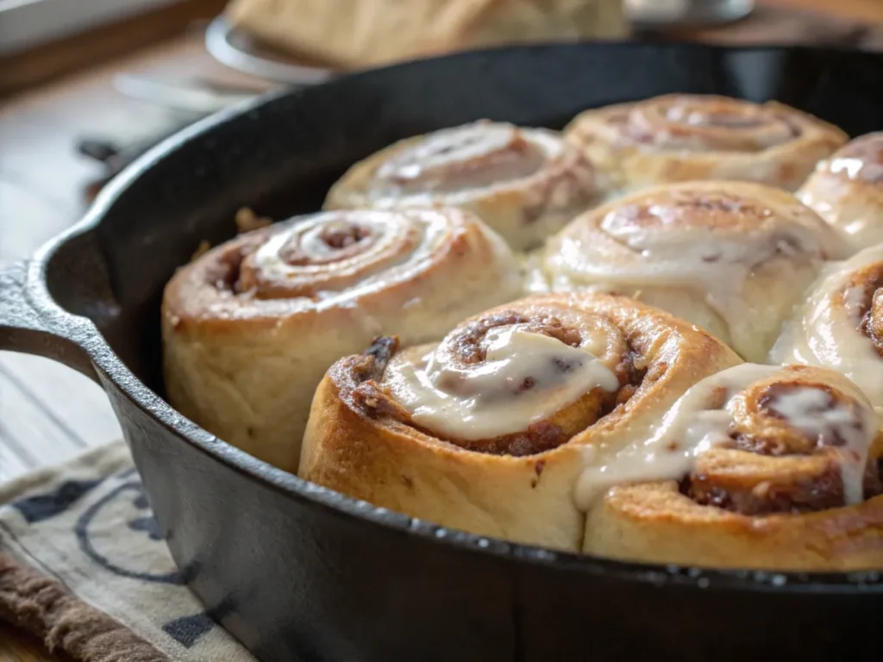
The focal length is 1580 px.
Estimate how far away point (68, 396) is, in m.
0.44
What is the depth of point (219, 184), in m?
0.46
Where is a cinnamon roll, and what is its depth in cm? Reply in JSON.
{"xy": [504, 413], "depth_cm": 32.8}
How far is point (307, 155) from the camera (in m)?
0.48
